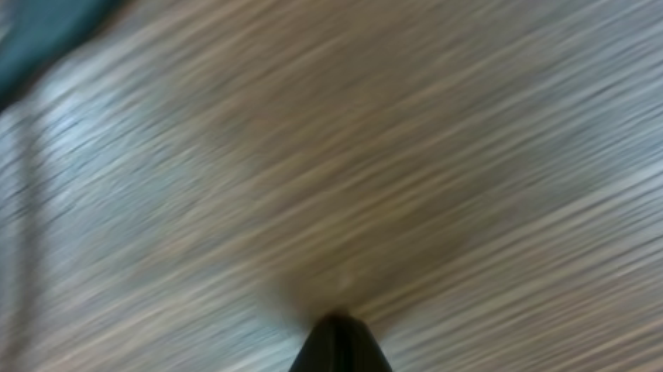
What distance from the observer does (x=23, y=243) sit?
0.087m

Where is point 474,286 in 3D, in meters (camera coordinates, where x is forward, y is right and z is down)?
(0.093, 0.029, 0.021)

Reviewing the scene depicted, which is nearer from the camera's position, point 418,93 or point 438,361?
point 418,93

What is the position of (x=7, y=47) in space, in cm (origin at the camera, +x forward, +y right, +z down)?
(7.5, -5.3, -2.3)

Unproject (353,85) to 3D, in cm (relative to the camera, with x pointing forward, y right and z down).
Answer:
(7.9, 0.4, -1.7)

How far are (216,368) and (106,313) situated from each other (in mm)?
25

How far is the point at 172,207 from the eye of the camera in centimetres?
8.6

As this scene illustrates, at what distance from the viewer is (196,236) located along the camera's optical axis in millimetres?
88

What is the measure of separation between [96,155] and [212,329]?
0.135 ft

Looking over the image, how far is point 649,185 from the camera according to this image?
0.283 feet

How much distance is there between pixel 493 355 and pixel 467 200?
3.8 cm

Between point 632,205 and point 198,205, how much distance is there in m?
0.084

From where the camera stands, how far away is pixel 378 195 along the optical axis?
0.281 ft

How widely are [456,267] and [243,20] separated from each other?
0.061 m

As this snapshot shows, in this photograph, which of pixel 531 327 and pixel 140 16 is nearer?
pixel 140 16

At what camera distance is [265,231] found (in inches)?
3.46

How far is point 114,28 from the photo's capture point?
75 millimetres

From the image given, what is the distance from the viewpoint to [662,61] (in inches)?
3.07

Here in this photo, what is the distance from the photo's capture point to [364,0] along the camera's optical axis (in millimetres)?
74

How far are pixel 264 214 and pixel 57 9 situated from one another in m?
0.048
